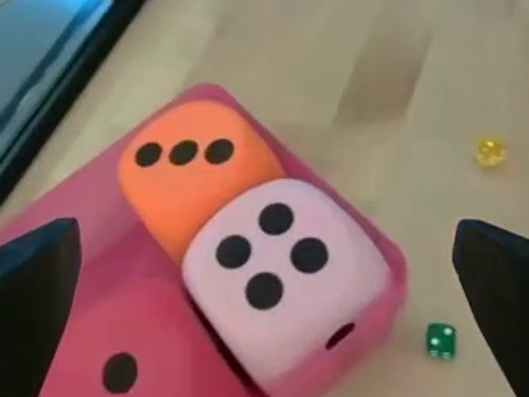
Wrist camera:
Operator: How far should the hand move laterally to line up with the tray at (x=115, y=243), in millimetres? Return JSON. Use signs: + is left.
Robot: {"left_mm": 88}
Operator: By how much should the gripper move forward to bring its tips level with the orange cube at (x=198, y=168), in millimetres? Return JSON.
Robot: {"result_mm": 189}
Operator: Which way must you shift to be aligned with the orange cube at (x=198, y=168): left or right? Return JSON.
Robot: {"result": "left"}
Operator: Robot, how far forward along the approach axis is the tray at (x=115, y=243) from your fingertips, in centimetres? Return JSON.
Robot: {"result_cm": 25.3}
